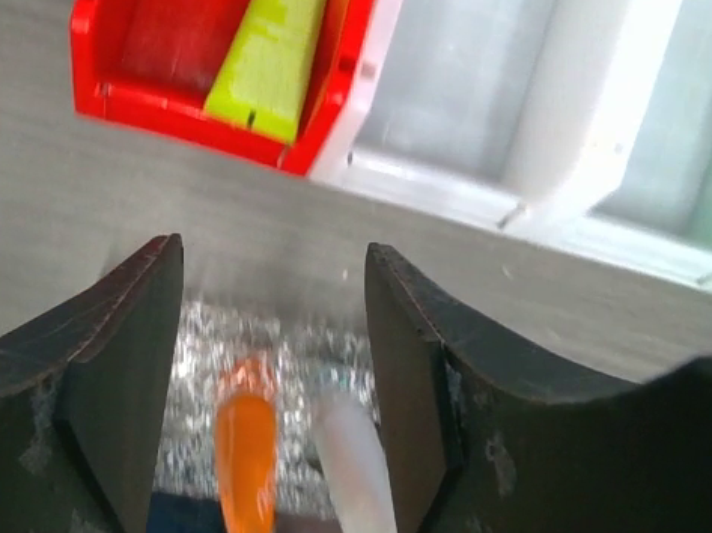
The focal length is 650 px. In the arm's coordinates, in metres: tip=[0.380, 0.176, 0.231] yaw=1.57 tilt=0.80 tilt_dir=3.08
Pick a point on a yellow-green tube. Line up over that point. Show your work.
Yellow-green tube: pixel (262, 80)
Where the gripper would land: (251, 180)
Gap right in the picture: about 0.005 m
Gap up in the picture: about 0.052 m
Picture right, in the arm's axes = (cos(yaw), sin(yaw)) = (cos(1.57), sin(1.57)) = (0.001, 1.000)
Picture up, in the arm's axes = (-sin(yaw), cos(yaw)) = (-1.000, 0.001)
Move = gap right * picture right + gap up * picture up = 0.005 * (0.001, 1.000) + 0.052 * (-1.000, 0.001) = (-0.052, 0.005) m
New position = tip + move = (0.380, 0.176) + (-0.052, 0.005) = (0.328, 0.181) m
Distance to move = sqrt((-0.052)^2 + 0.005^2) = 0.052 m
Lined up already (within 0.02 m)? 0.052 >= 0.02, so no
